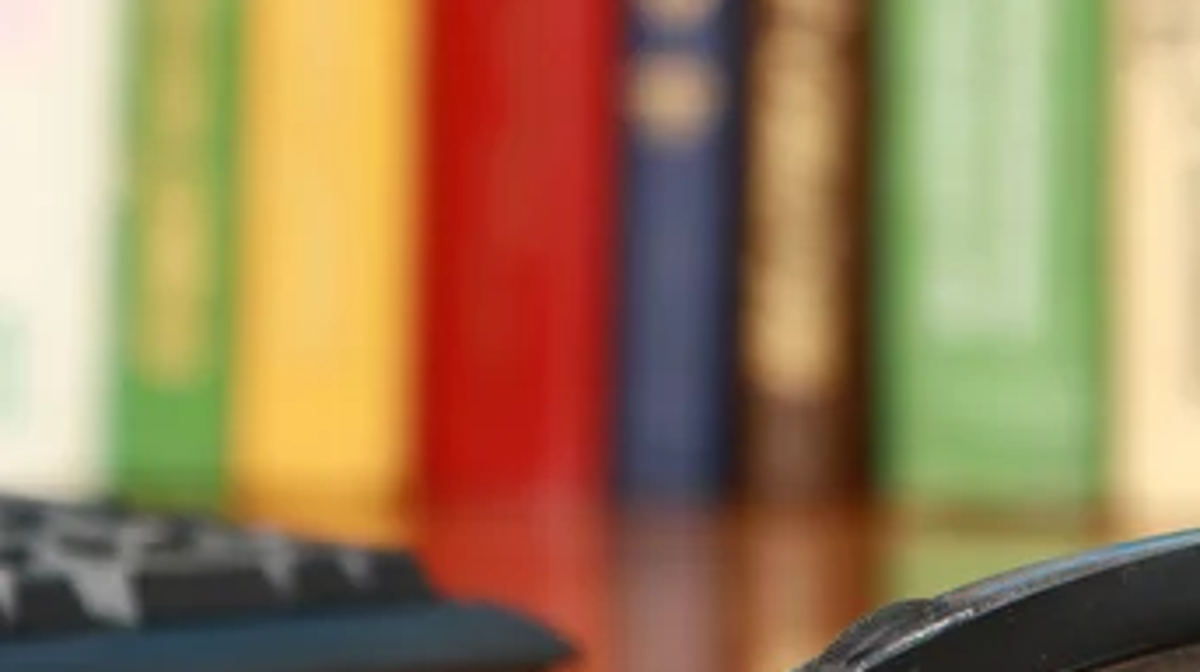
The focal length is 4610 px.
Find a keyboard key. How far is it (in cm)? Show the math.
Pixel: (201, 593)
Edge pixels: (138, 593), (278, 589)
Size in the image = sqrt((278 - 138)**2 + (593 - 589)**2) = 140 px
Actual size ~ 1.6 cm
Distance from the camera = focal length * actual size / size in the image = 4610 * 1.6 / 140 = 52.7 cm
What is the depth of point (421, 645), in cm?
54.1
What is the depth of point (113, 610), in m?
0.52
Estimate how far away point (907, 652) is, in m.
0.42
